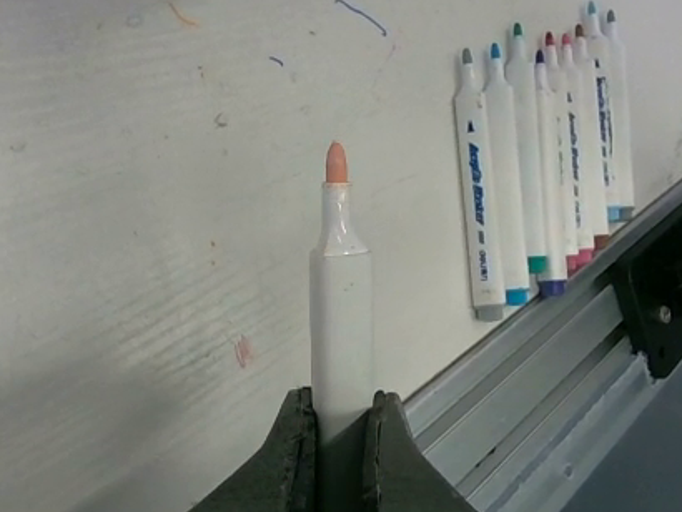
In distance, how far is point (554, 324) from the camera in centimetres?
29.2

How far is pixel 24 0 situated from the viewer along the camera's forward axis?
177 millimetres

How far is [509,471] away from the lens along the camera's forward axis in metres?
0.264

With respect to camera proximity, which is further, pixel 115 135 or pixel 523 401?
pixel 523 401

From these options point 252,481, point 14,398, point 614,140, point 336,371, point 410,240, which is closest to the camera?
point 252,481

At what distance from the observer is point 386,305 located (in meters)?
0.238

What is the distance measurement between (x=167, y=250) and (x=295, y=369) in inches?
2.21

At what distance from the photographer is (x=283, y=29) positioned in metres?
0.223

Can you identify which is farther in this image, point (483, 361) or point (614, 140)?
point (614, 140)

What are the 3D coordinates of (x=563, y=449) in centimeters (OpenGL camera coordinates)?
(10.2, -8.9, -28.5)

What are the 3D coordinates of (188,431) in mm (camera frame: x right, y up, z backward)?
(-44, -51, -189)

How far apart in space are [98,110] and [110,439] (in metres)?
0.089

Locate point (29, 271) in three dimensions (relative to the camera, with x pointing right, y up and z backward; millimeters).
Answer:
(-79, -4, -171)

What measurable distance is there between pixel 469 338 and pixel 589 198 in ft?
0.331

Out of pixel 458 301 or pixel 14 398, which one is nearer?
pixel 14 398

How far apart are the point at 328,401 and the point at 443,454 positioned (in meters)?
0.135

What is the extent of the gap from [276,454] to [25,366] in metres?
0.094

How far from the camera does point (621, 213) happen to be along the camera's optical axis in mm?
325

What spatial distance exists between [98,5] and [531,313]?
0.202 metres

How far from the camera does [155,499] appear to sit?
7.16 inches

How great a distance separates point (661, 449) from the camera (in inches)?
13.14

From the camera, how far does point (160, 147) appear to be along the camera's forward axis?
0.194 m

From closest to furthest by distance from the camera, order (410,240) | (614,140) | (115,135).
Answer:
(115,135), (410,240), (614,140)
